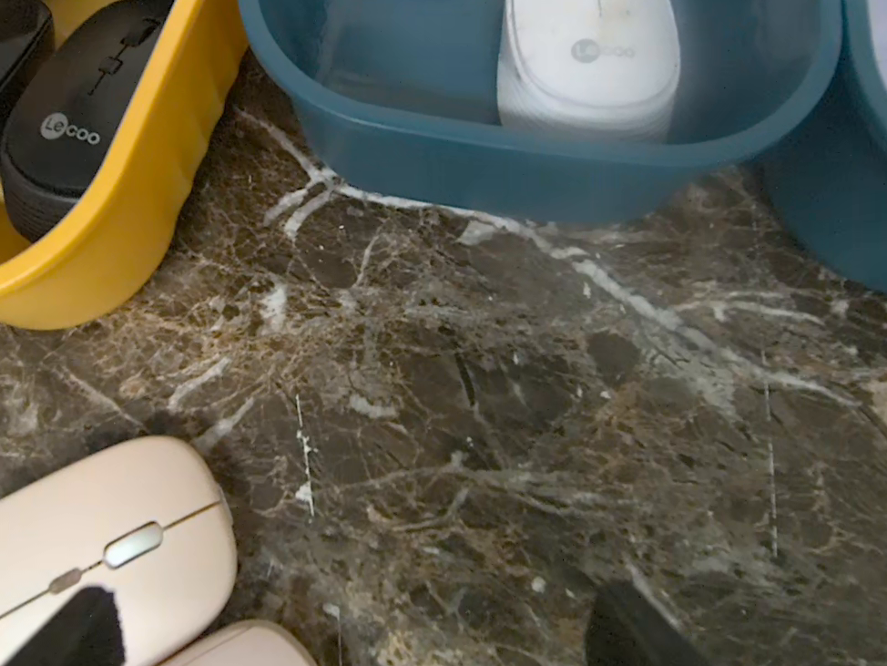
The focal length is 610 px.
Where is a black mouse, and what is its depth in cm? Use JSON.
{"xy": [75, 102], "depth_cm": 20.1}
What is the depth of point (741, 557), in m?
0.180
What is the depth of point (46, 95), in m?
0.205
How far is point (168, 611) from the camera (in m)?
0.165
